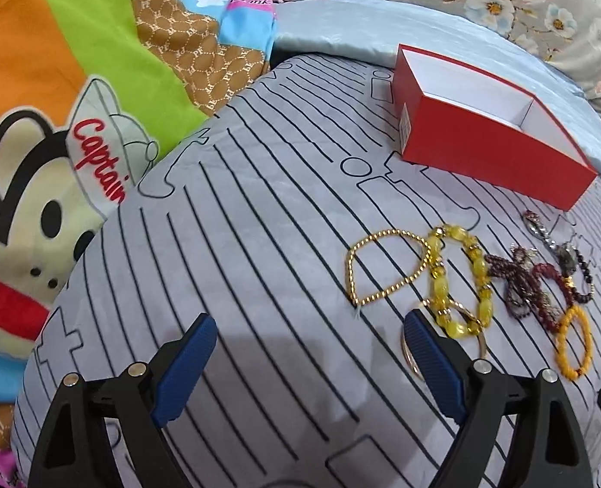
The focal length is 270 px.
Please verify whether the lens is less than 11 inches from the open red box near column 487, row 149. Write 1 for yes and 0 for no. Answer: 1
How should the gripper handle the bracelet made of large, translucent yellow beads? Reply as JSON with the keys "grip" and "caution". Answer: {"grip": "pinch gently across one or two beads and lift slowly", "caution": "avoid pulling hard on the string or catching the bangle lying against it"}
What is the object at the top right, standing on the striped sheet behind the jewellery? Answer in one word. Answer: Box
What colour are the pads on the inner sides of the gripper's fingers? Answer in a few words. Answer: Dark blue
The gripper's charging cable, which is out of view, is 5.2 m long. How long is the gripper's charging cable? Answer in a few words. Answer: 5.2 m
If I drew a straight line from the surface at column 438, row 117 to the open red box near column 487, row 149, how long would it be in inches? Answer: Approximately 2.1 inches
